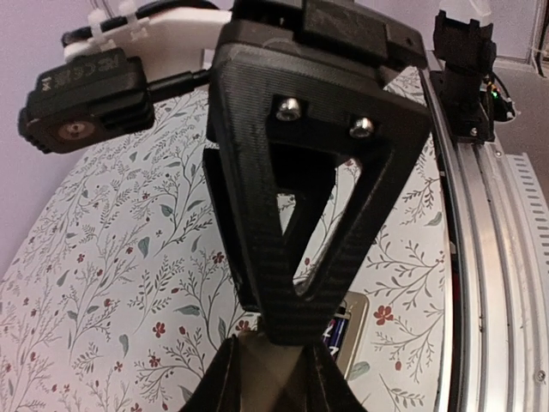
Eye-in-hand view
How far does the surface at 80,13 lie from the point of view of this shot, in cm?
About 52.1 centimeters from the camera.
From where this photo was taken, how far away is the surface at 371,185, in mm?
80 millimeters or so.
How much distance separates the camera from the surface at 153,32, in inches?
3.3 inches or so.
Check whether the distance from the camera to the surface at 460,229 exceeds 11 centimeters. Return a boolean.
true
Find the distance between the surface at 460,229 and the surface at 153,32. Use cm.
approx 31.8 centimeters
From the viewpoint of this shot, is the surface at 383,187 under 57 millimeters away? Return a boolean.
false
